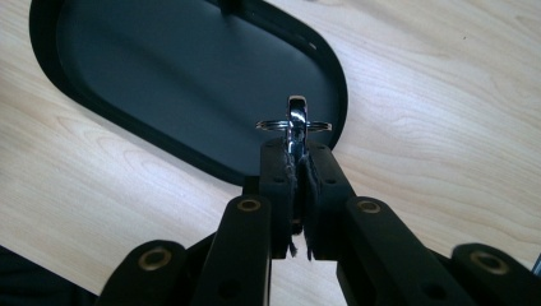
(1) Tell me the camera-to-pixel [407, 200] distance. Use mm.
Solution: ~265 mm
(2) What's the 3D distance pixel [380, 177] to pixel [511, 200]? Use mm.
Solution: ~127 mm
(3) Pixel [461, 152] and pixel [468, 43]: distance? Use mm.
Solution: ~105 mm
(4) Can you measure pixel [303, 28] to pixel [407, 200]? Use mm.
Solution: ~190 mm
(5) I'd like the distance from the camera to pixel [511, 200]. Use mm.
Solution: ~264 mm
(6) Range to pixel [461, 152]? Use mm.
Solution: ~264 mm
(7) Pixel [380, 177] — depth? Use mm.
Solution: ~265 mm
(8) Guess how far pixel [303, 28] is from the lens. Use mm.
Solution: ~256 mm
